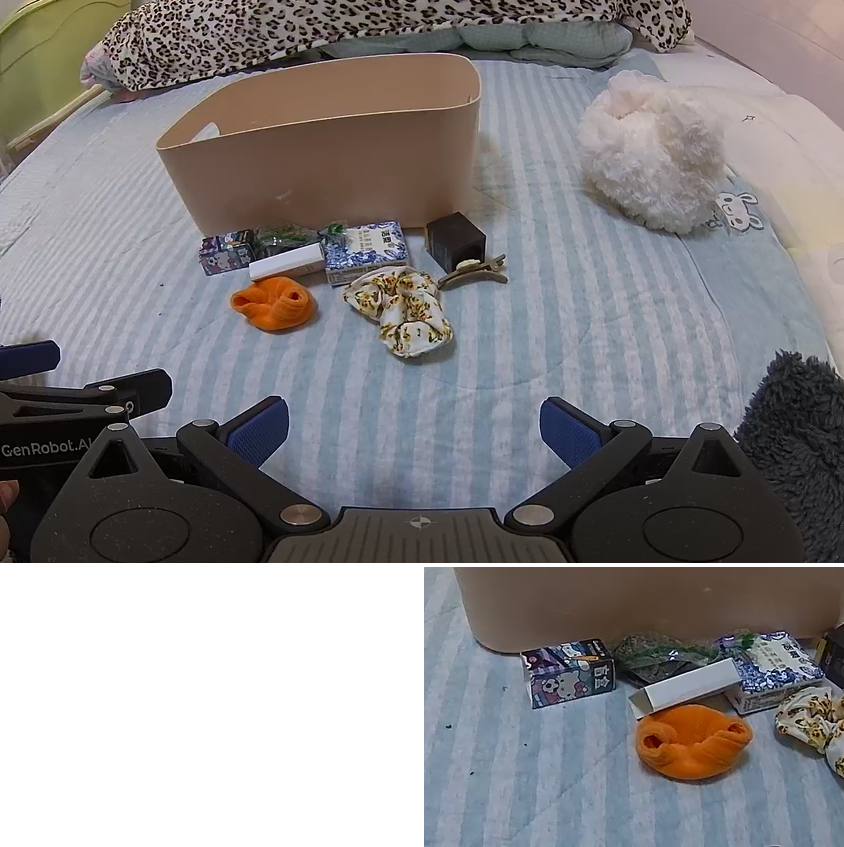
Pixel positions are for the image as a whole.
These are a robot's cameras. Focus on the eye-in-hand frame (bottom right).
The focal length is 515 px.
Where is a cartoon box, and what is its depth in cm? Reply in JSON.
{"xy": [569, 673], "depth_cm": 28.9}
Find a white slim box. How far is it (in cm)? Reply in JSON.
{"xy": [686, 687], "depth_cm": 27.4}
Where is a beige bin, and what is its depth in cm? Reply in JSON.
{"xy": [658, 567], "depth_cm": 27.9}
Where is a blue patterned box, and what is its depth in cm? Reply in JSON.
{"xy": [779, 670], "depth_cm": 29.4}
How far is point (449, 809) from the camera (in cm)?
25.3
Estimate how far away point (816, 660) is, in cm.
33.1
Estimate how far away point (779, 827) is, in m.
0.251
